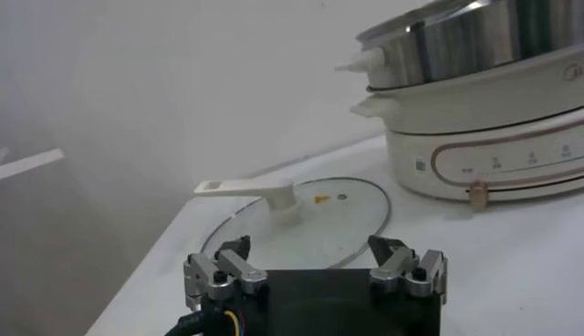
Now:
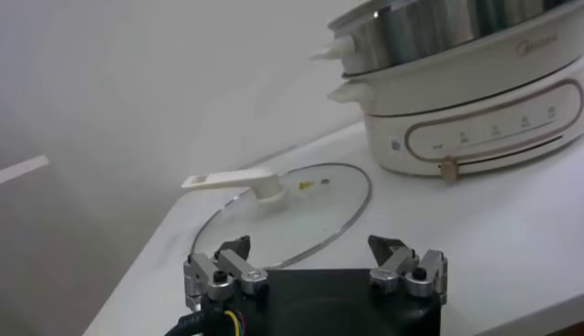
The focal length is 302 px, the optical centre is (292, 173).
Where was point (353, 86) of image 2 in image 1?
[379, 100]
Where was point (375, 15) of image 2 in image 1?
[407, 29]
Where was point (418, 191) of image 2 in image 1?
[442, 215]
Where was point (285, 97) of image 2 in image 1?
[303, 106]
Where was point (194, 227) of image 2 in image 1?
[203, 233]
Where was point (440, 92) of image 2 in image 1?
[474, 114]
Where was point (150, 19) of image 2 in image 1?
[174, 21]
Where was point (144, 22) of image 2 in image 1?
[169, 23]
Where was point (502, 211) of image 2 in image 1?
[538, 246]
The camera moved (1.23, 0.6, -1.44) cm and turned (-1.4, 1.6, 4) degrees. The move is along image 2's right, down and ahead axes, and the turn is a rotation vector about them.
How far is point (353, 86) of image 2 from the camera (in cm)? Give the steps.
Match in image 1: (379, 100)
Lens distortion: small
Corrected for the turn = (379, 100) rotated by (1.4, -1.6, -4) degrees = (365, 87)
Parallax in x = 365 − 353 = 12 px
Pixels from centre = 365 − 292 = 73 px
Depth = (focal length × move right − pixels from centre × move ahead) / parallax = (302 × 1.23 − 73 × (-1.44)) / 12 = (371.46 − (-105.12)) / 12 = 476.58 / 12 = 39.7 cm
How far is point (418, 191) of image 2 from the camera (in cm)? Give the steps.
Match in image 1: (442, 215)
Lens distortion: small
Corrected for the turn = (442, 215) rotated by (1.4, -1.6, -4) degrees = (434, 197)
Parallax in x = 434 − 418 = 16 px
Pixels from centre = 434 − 292 = 142 px
Depth = (focal length × move right − pixels from centre × move ahead) / parallax = (302 × 1.23 − 142 × (-1.44)) / 16 = (371.46 − (-204.48)) / 16 = 575.94 / 16 = 36.0 cm
